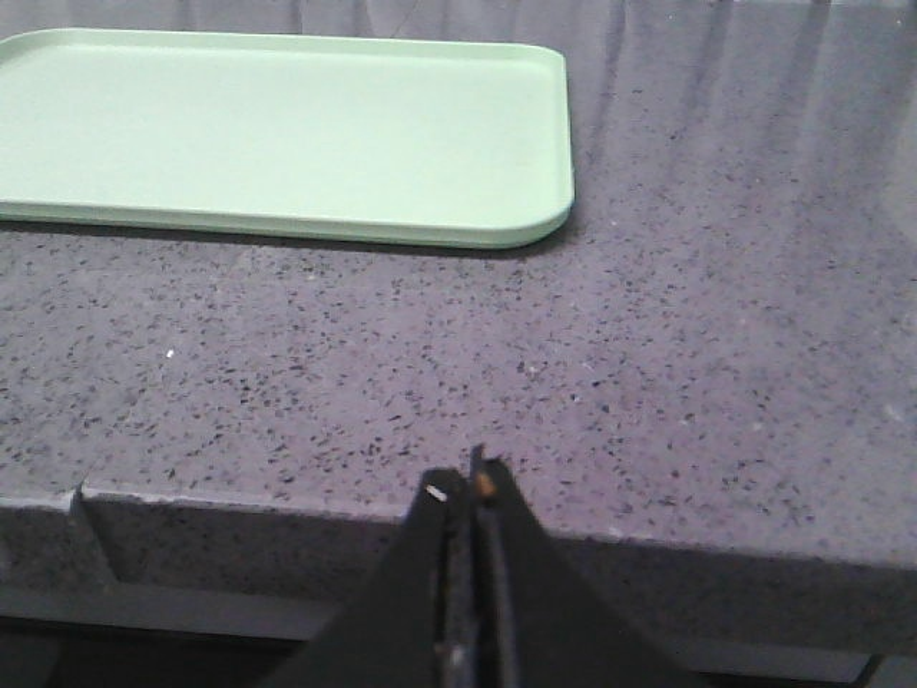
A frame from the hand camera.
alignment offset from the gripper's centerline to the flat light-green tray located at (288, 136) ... 9.0 centimeters to the left; 3.5 centimeters up
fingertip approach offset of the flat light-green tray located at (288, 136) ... 27.6 centimeters
